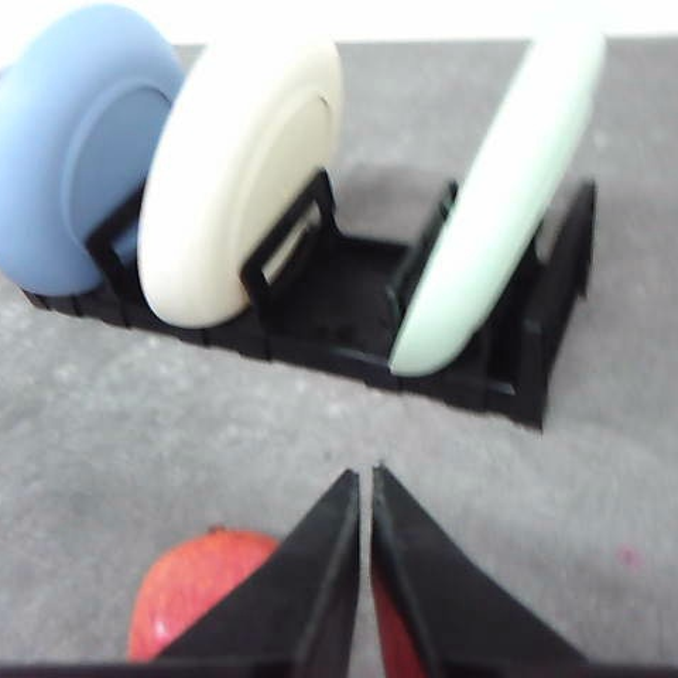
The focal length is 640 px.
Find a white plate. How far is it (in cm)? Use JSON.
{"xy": [253, 126], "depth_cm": 31.7}
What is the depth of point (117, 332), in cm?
47.0
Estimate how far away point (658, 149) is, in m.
0.501
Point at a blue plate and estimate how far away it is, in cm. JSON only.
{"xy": [74, 119], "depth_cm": 37.6}
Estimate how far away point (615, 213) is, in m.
0.458
